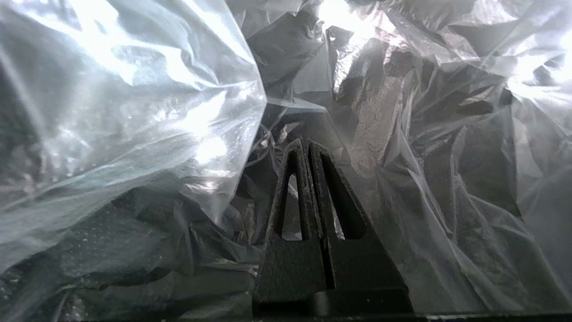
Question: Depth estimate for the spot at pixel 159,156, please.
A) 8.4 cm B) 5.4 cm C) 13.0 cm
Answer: C

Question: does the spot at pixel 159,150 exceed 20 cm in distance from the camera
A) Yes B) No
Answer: B

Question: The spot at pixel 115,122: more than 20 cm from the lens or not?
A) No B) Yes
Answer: A

